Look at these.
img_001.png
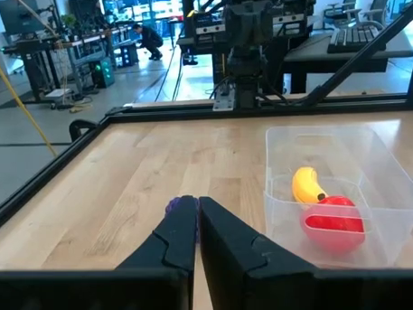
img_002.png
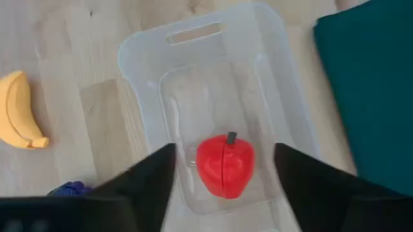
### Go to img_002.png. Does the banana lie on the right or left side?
left

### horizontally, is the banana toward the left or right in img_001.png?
right

